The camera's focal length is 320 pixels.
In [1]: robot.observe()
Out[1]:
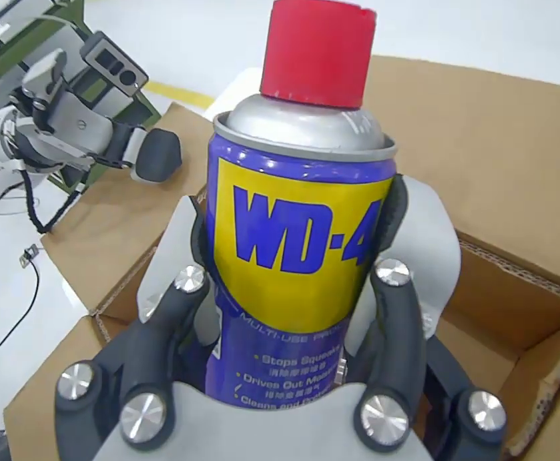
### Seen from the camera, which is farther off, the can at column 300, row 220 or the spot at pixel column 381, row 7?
spot at pixel column 381, row 7

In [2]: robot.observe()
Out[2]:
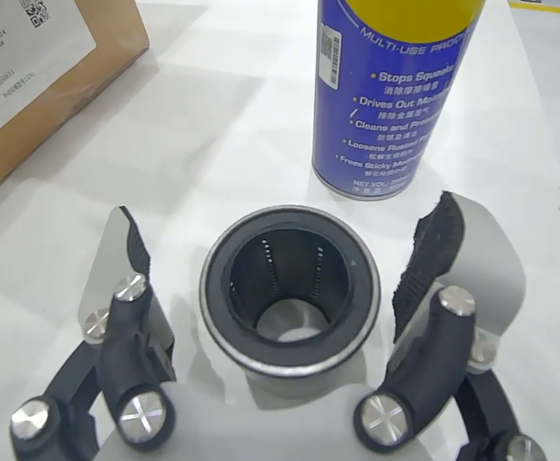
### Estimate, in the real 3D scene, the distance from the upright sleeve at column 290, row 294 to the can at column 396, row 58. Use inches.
4.4

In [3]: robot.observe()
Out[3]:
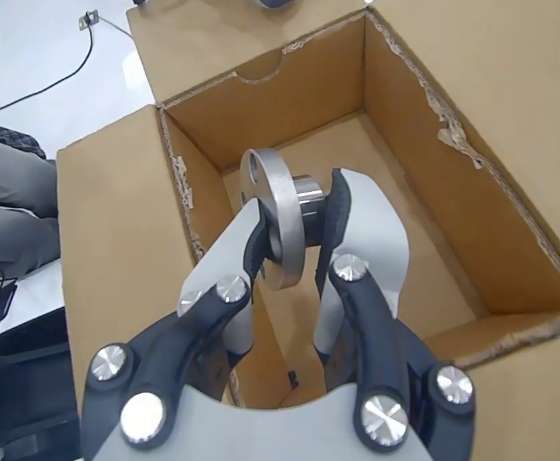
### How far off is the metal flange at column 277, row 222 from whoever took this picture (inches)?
4.5

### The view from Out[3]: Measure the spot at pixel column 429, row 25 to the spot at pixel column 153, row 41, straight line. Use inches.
10.5

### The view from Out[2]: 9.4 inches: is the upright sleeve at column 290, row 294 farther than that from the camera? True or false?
false

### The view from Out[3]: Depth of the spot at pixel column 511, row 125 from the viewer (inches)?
8.4

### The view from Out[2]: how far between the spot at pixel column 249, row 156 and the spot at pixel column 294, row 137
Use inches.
1.4

